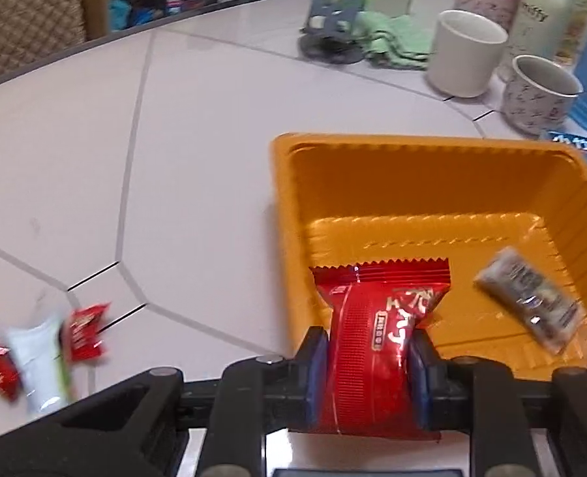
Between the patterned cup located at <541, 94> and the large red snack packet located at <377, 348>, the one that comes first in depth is the large red snack packet.
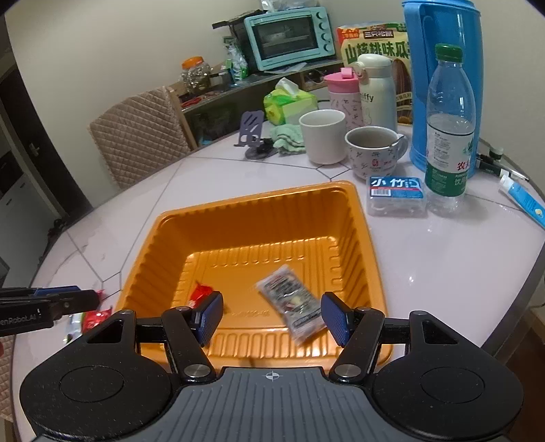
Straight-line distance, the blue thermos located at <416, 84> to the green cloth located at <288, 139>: 0.29 m.
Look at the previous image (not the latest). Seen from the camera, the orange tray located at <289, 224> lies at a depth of 0.30 m.
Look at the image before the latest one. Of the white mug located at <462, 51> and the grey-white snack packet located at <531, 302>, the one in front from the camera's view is the grey-white snack packet.
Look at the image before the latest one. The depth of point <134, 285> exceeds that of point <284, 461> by 0.07 m.
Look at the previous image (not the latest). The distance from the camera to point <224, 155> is 0.44 m.
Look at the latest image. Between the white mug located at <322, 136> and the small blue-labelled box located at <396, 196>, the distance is 0.17 m.
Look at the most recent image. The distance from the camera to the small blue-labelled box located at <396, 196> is 0.32 m.
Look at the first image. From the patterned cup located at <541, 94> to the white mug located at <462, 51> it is 0.10 m.
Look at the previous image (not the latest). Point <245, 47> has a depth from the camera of 0.58 m.
